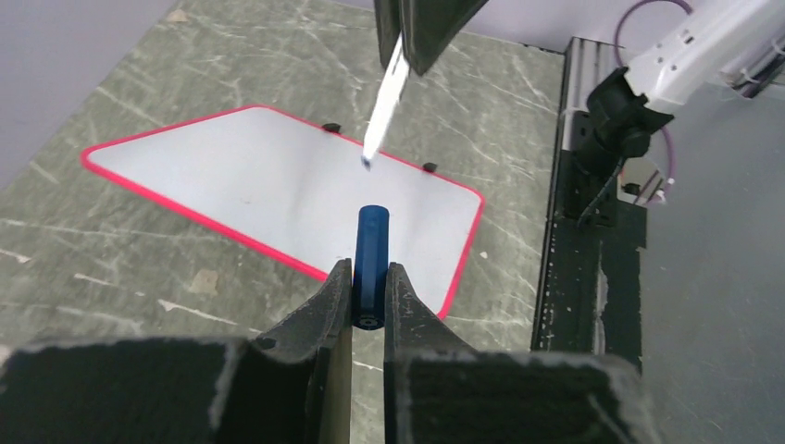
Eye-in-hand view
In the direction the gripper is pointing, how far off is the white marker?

3.1 inches.

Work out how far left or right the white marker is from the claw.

0.3 inches to the right.

